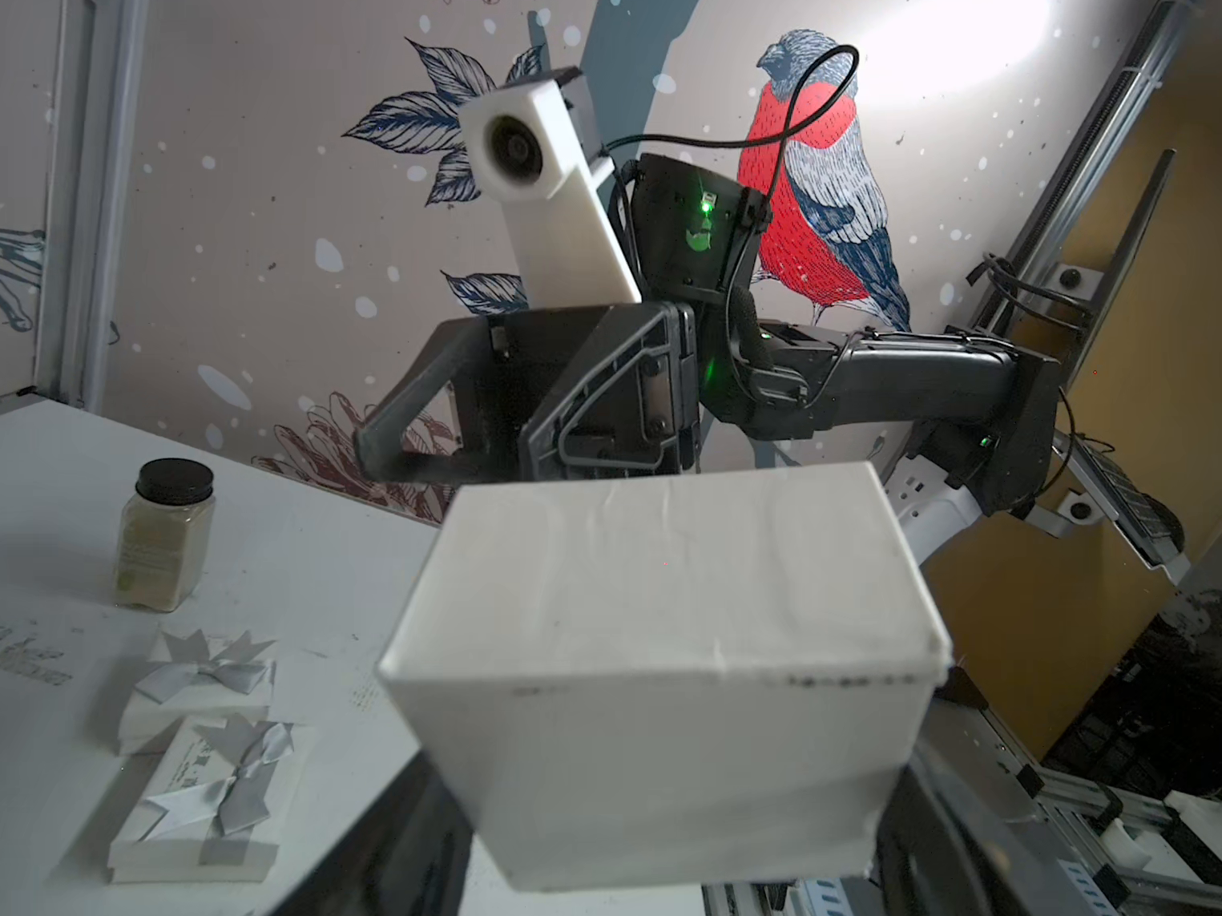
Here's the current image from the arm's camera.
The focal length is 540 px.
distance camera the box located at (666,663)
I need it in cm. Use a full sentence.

From where the picture was taken, the box located at (666,663) is about 6.7 centimetres away.

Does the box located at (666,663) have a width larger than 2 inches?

yep

